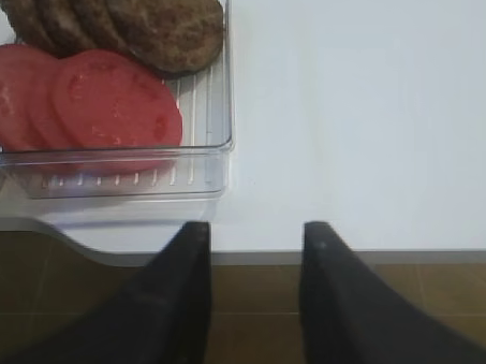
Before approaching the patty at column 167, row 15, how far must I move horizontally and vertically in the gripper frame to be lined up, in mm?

59 mm to the left, 23 mm up

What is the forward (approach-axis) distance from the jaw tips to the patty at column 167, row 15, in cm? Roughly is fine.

26 cm

